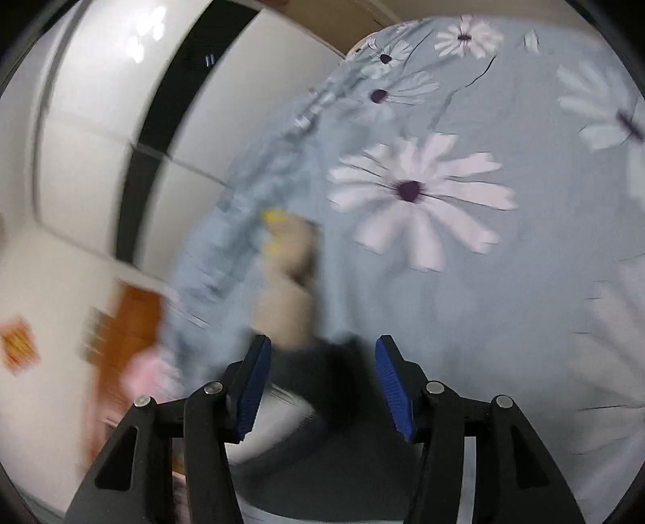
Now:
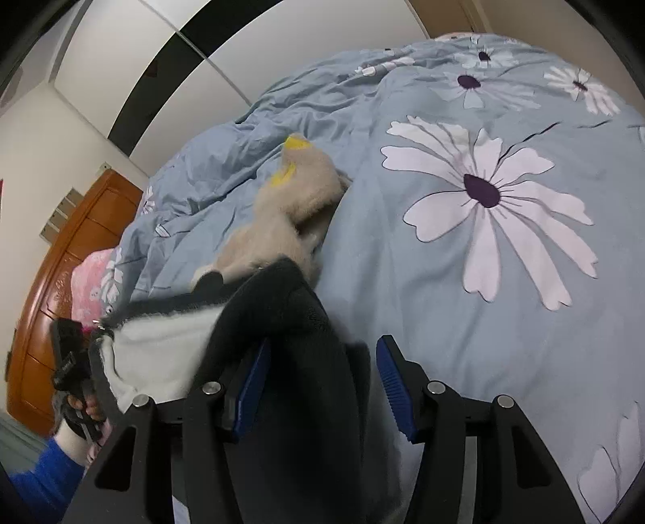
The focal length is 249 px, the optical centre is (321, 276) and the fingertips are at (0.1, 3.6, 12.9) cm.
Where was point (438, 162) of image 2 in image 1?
[371, 188]
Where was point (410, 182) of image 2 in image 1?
[357, 217]
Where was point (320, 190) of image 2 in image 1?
[304, 246]
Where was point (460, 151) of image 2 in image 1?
[386, 168]
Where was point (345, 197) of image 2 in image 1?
[322, 243]
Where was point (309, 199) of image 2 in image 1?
[299, 255]
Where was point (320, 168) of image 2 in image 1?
[298, 230]
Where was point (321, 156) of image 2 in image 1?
[295, 220]
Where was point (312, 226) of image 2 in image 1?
[308, 273]
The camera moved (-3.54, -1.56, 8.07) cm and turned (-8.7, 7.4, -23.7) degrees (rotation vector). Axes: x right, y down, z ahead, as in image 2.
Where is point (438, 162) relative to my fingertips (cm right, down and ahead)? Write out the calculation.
Same point in image 1: (371, 188)
Lens distortion: too large to triangulate
Depth by eye ≈ 19.0 cm
Right of the camera ≈ 10.6 cm
Down from the camera ≈ -10.4 cm
From the fingertips = (right, down, depth) - fingertips = (10.6, -10.4, 19.0) - (0.1, 3.6, 12.9) = (10.5, -14.0, 6.1) cm
Between the fingers? no
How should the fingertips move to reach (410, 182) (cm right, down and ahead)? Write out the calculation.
Same point in image 1: (357, 217)
Lens distortion: too large to triangulate
Depth by eye ≈ 18.9 cm
Right of the camera ≈ 7.5 cm
Down from the camera ≈ -7.9 cm
From the fingertips = (right, down, depth) - fingertips = (7.5, -7.9, 18.9) - (0.1, 3.6, 12.9) = (7.4, -11.5, 6.0) cm
Between the fingers? no
